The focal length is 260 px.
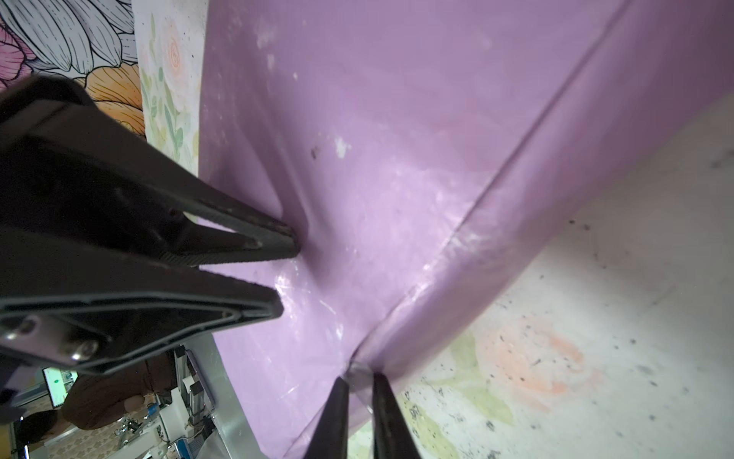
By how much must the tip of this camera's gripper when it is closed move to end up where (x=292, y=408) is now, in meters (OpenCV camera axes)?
(-0.032, 0.026, 0.033)

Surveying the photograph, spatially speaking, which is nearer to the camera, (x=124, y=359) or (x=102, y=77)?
(x=124, y=359)

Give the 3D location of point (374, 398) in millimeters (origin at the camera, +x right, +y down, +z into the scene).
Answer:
(4, 47, 83)

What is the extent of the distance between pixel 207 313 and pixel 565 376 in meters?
0.151

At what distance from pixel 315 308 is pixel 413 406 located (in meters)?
0.133

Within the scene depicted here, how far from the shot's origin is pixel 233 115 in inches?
4.19

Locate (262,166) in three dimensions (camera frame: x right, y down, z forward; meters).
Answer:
(-0.039, -0.029, 0.103)

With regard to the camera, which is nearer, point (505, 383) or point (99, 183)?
point (99, 183)

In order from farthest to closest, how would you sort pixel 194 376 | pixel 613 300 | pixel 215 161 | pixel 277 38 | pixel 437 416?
pixel 194 376
pixel 437 416
pixel 215 161
pixel 613 300
pixel 277 38

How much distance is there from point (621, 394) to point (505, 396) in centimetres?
4.7

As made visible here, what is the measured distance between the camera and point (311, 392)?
4.45 inches

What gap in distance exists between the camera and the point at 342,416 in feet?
0.238

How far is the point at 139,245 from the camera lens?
0.110 meters

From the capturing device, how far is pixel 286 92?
3.14 inches

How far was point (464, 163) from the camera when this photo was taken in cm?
4.9

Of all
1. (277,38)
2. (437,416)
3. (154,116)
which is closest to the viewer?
(277,38)

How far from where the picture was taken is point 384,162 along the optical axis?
0.061m

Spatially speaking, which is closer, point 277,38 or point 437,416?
point 277,38

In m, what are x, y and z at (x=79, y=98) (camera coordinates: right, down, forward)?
(-0.104, -0.050, 0.095)

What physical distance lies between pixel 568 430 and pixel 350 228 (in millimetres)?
138

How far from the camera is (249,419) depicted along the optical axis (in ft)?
0.567

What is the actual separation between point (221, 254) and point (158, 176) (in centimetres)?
3.7

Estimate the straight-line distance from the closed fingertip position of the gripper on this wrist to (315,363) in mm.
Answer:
21

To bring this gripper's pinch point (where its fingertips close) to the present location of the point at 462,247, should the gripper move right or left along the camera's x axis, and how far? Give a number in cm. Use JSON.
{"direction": "right", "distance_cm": 2.3}

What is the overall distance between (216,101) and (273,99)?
4.4cm

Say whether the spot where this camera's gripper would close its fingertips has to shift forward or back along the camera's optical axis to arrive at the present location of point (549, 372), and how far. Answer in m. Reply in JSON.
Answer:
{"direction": "forward", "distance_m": 0.025}

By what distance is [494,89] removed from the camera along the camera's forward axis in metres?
0.044
